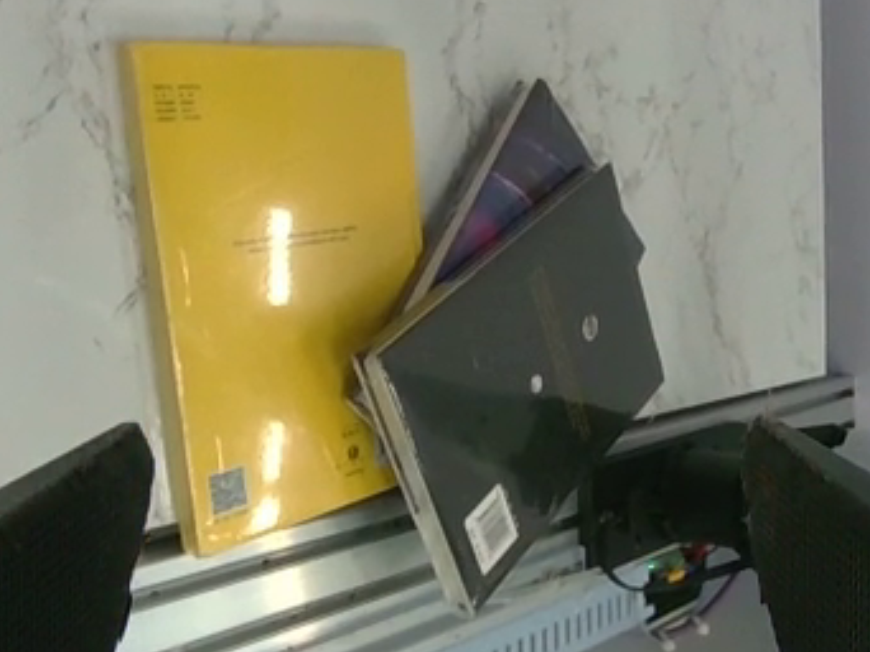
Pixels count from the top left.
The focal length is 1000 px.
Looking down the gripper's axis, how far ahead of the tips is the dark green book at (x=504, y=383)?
210 mm
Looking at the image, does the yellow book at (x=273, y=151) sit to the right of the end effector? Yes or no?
no
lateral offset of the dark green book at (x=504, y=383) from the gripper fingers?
30 mm to the right
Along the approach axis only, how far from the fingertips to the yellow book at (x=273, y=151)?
257 mm
